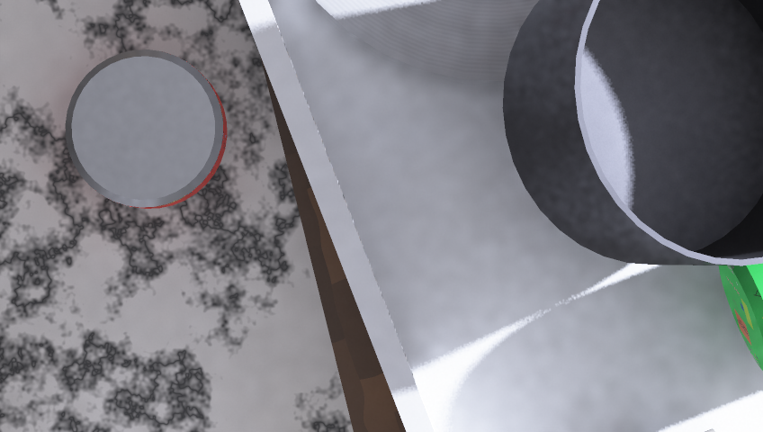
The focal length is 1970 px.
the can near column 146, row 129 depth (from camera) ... 105.6 cm
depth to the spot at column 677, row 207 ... 104.0 cm
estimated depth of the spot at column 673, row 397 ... 108.5 cm
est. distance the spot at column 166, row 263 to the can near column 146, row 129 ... 8.0 cm
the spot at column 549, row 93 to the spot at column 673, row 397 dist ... 22.1 cm
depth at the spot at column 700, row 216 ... 104.4 cm
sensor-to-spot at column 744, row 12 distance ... 105.8 cm
